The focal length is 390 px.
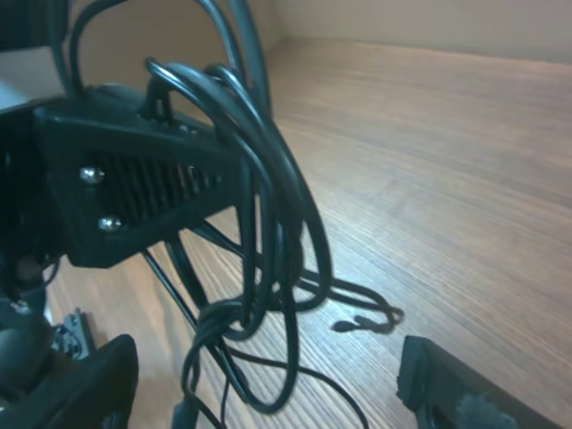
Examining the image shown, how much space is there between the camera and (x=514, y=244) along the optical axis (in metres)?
0.40

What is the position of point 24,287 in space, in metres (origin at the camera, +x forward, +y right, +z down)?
(0.147, -0.102, 0.029)

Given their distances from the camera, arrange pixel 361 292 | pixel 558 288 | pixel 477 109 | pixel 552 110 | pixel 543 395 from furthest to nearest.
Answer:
1. pixel 477 109
2. pixel 552 110
3. pixel 361 292
4. pixel 558 288
5. pixel 543 395

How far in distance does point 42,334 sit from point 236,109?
39.3 cm

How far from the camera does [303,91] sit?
0.79m

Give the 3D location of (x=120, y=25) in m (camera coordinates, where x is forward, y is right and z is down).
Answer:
(0.819, -0.357, -0.409)

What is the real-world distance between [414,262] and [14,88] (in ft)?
1.27

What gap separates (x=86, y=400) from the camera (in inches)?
2.69

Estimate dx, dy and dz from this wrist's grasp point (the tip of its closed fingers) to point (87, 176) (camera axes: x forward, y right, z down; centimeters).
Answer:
(4.5, -7.0, -4.8)

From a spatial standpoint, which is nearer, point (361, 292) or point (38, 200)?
point (38, 200)

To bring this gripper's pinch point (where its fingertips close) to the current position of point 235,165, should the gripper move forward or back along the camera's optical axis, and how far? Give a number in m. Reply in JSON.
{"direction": "forward", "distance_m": 0.046}

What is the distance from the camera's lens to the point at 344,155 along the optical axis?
597 mm

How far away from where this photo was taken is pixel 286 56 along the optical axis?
93.5 cm

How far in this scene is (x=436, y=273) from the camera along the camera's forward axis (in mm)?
407

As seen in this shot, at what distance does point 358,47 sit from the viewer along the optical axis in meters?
0.82

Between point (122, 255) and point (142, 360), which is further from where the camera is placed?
point (142, 360)

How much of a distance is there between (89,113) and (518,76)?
60.5cm

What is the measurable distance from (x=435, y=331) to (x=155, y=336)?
0.34 metres

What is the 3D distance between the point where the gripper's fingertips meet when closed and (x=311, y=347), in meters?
0.33

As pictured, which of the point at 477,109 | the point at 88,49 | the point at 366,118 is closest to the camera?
the point at 477,109

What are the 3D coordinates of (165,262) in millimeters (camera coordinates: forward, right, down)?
(598, -189, 75)

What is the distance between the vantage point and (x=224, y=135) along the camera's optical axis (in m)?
0.14

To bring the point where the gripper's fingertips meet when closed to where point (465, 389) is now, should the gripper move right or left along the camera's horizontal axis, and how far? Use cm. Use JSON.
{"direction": "right", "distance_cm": 3.5}

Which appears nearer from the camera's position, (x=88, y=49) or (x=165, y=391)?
(x=165, y=391)

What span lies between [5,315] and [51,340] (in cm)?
5.5

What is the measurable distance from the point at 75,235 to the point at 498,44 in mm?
673

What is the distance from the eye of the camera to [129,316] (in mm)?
548
